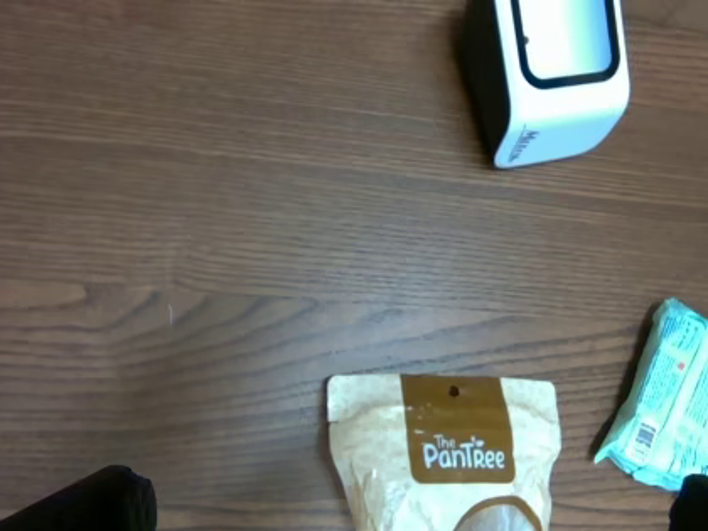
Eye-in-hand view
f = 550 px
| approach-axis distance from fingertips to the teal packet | 21.4 centimeters |
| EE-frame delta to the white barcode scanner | right by 8.2 centimeters, up by 6.0 centimeters and forward by 29.4 centimeters |
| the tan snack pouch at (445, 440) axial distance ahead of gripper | 17.8 centimeters |
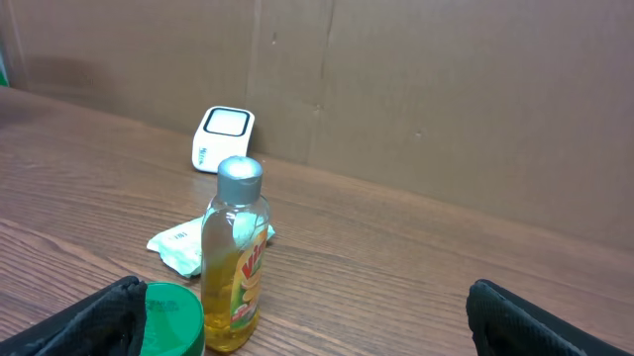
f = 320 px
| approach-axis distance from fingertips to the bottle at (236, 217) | 12.0 centimeters |
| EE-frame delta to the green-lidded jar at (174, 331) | left by 8.3 centimeters, down by 9.1 centimeters and forward by 6.1 centimeters |
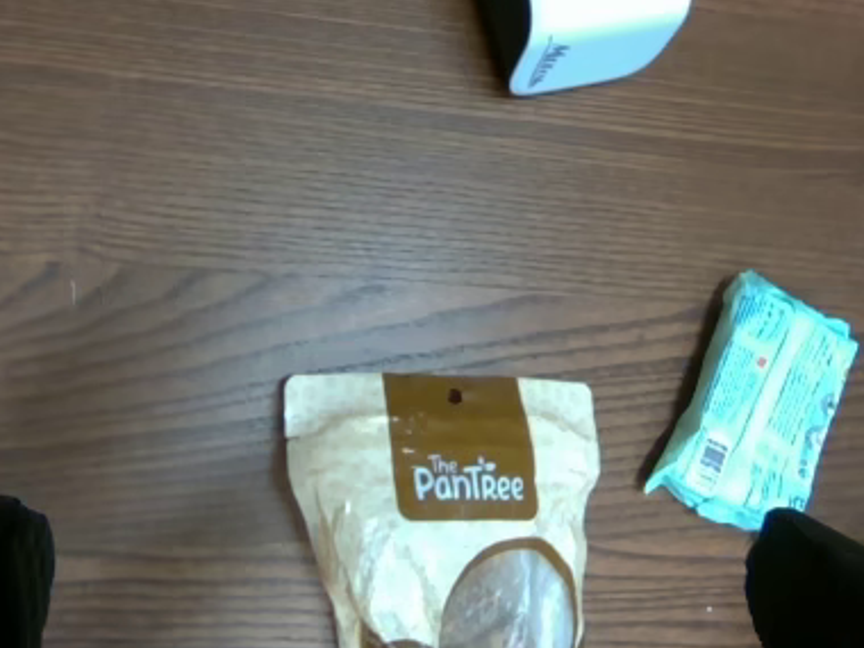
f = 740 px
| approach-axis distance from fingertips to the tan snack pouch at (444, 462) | 17.8 centimeters |
